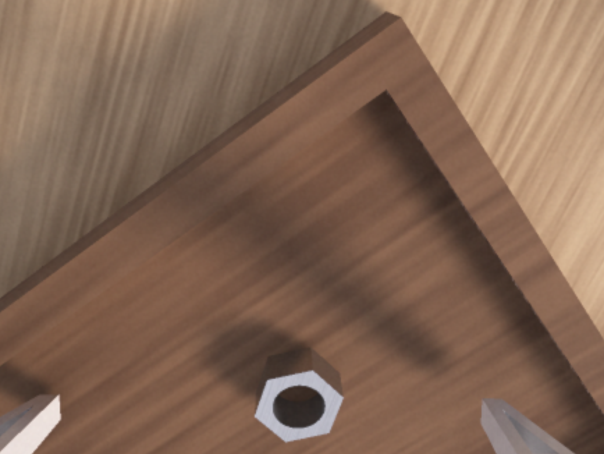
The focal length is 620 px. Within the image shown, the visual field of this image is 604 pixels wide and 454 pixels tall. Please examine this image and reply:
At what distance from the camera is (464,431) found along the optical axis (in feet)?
0.460

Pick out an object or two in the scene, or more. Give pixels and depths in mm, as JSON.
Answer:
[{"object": "tray", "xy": [323, 283], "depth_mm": 124}, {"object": "nut", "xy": [298, 412], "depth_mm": 132}]

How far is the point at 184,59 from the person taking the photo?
11.0 centimetres

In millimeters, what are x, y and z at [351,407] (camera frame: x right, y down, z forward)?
(11, 40, 137)

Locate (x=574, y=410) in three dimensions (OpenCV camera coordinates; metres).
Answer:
(0.062, 0.042, 0.139)

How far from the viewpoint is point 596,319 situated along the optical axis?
13.3cm

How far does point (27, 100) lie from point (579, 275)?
0.375 feet

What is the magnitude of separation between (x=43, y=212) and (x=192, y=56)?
42 mm

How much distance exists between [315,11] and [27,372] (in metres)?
0.093

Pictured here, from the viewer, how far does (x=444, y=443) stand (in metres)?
0.141

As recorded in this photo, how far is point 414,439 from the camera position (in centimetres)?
14.1

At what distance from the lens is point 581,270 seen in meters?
0.129

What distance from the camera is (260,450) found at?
140 mm

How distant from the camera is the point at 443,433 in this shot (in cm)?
14.0
